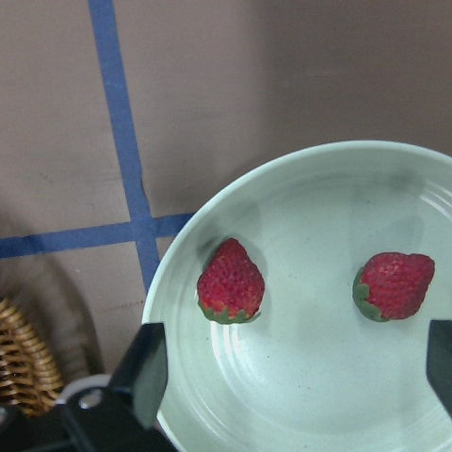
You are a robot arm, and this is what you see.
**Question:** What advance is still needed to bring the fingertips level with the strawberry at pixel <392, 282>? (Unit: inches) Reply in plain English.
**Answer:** I'd say 1.6 in.

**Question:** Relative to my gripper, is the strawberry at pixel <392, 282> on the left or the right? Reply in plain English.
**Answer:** Right.

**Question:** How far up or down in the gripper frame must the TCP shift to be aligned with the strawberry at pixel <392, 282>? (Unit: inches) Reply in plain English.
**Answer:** A correction of 0.2 in up.

